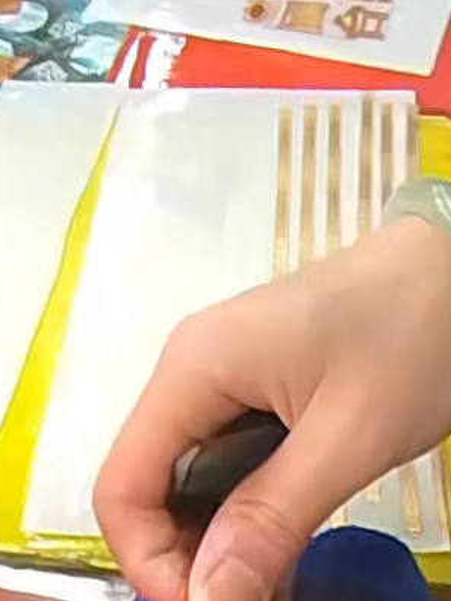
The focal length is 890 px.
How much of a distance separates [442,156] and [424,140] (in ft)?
0.043

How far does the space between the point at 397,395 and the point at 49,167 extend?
0.856 ft

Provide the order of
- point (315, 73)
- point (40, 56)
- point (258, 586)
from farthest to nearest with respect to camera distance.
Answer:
point (40, 56)
point (315, 73)
point (258, 586)

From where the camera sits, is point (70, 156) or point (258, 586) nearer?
point (258, 586)

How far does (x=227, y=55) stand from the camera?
0.510 m

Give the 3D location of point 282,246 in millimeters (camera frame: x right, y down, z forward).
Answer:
(28, -27, 433)

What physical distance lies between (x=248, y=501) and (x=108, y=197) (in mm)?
245

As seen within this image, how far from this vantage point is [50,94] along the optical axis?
0.449 m

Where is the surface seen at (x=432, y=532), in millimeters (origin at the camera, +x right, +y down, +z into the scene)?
(73, 81, 320)

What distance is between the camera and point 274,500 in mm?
218

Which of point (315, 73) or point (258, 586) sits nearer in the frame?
point (258, 586)

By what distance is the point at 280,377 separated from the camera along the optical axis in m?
0.219

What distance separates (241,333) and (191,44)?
0.338m

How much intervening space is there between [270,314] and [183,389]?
30 mm

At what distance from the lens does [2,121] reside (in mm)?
421

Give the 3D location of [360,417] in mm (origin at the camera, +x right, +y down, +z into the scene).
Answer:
(32, 28, 214)

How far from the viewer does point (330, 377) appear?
0.215m

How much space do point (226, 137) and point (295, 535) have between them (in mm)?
280

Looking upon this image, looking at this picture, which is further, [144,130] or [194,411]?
[144,130]

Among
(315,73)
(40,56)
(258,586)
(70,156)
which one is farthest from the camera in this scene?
(40,56)

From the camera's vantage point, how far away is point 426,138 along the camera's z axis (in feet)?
1.443

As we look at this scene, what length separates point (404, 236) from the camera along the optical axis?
8.98 inches

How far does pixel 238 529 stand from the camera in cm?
21.8
